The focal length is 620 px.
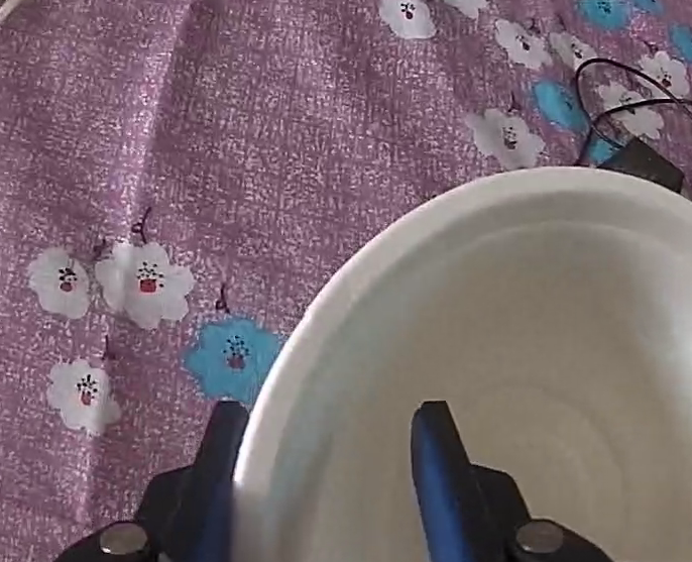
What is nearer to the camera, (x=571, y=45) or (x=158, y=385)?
(x=158, y=385)

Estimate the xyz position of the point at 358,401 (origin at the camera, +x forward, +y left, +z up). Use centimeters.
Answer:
(11.9, -0.2, -2.3)

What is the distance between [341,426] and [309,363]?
0.71 inches

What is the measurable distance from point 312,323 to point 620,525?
114mm

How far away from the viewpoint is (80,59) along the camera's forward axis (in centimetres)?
17.2

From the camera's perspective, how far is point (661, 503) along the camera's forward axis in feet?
0.495

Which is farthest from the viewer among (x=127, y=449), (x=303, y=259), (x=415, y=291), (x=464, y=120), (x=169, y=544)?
(x=464, y=120)

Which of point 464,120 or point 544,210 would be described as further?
point 464,120

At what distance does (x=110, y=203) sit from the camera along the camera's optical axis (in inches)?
6.34

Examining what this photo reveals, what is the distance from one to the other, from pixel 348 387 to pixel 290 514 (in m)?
0.026

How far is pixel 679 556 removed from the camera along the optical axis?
0.473ft

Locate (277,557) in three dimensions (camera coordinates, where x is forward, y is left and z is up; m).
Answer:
(0.096, 0.011, -0.046)

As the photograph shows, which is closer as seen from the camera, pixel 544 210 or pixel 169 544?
pixel 169 544

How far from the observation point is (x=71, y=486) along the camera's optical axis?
0.136 m

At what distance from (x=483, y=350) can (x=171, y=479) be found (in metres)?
0.081

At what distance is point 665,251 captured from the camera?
135 millimetres

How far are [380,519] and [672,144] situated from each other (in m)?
0.169

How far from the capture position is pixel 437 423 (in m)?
0.111

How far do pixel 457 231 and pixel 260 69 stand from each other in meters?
0.096

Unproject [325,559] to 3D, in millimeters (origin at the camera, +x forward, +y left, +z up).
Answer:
(110, 4, -53)

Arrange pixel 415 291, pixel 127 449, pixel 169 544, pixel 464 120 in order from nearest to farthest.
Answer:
pixel 169 544, pixel 415 291, pixel 127 449, pixel 464 120

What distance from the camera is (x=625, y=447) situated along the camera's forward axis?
156mm

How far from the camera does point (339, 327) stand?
0.350 ft
